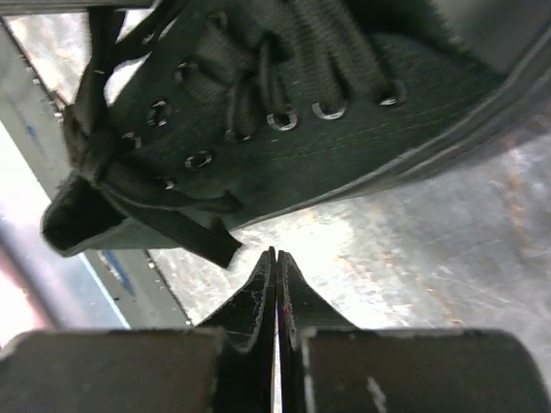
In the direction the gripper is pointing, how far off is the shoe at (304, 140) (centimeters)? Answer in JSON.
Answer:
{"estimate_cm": 0.9}
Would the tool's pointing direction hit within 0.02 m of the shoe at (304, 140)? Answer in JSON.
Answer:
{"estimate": false}
